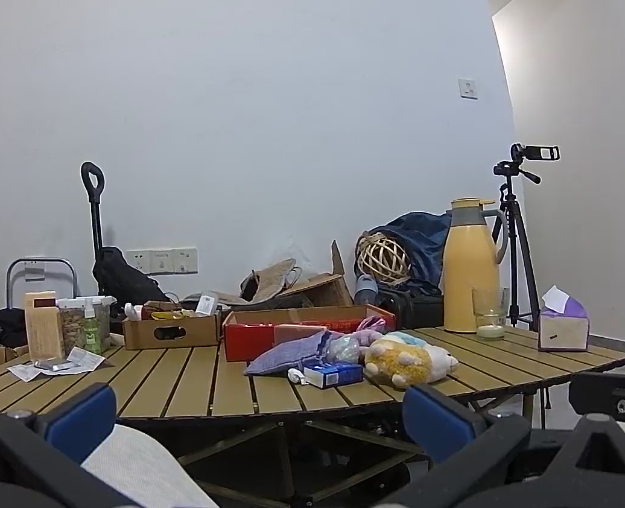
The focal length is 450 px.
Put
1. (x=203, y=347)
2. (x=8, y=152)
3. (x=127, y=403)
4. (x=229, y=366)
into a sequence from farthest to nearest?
(x=8, y=152)
(x=203, y=347)
(x=229, y=366)
(x=127, y=403)

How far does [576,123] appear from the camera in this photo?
8.324 ft

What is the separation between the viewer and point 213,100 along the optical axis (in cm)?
163.2

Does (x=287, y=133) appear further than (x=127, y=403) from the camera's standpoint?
Yes

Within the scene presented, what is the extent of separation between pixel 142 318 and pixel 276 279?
43.2 cm

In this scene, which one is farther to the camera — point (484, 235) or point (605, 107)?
point (605, 107)

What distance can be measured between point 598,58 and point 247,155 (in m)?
2.347

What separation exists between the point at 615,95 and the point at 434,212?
5.407ft

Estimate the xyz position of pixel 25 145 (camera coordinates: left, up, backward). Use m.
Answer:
(1.114, 0.449, -1.480)

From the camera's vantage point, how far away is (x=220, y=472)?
2.049ft

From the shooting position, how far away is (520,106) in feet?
10.114

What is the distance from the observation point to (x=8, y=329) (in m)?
1.075

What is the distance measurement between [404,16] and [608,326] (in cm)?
211.0

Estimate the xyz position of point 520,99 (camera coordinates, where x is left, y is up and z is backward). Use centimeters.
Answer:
(-161.9, 118.1, -305.9)

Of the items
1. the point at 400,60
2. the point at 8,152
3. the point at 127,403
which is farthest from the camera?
the point at 400,60

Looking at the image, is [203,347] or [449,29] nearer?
[203,347]

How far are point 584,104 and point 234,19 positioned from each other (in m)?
2.239

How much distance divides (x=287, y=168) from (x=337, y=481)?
123.1cm

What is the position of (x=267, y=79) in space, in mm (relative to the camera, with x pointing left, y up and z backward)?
(163, 687, -1673)

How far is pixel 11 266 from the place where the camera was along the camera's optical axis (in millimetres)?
1445

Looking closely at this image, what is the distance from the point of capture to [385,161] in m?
1.745

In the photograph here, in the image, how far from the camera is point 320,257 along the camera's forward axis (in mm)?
1677

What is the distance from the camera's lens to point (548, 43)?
269.0 cm
